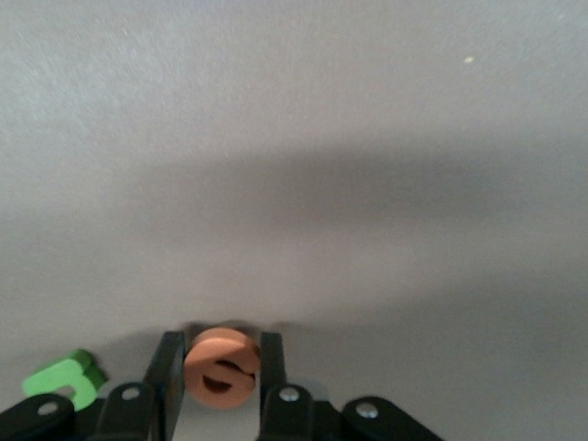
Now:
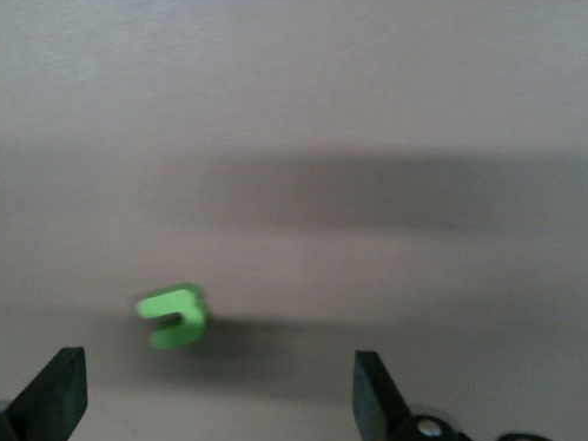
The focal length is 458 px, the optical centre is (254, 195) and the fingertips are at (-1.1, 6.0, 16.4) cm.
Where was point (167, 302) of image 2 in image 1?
[52, 376]
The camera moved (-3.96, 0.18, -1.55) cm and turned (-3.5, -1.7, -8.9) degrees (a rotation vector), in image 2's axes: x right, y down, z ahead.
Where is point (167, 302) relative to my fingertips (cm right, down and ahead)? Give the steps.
Same point in image 1: (52, 376)
Lens distortion: small
With the camera's turn undone = (52, 376) rotated by (3.5, 1.7, 8.9) degrees = (49, 311)
Shift in x = 49 - 167 = -118 px
Pixels from centre = 49 - 254 = -205 px
Depth = (focal length × move right - pixels from centre × move ahead) / shift = (458 × (-3.96) - (-205) × (-1.55)) / (-118) = (-1813.68 - 317.75) / (-118) = -2131.43 / (-118) = 18.1 cm
Right of the camera = (x - centre x) × depth / focal length = (167 - 254) × 18.1 / 458 = -3.4 cm
Down from the camera = (y - centre y) × depth / focal length = (302 - 195) × 18.1 / 458 = 4.2 cm
From the fingertips = (right, down, depth) - fingertips = (-3.4, 4.2, 18.1) - (-1.1, 6.0, 16.4) = (-2.3, -1.8, 1.7) cm
Between the fingers? no
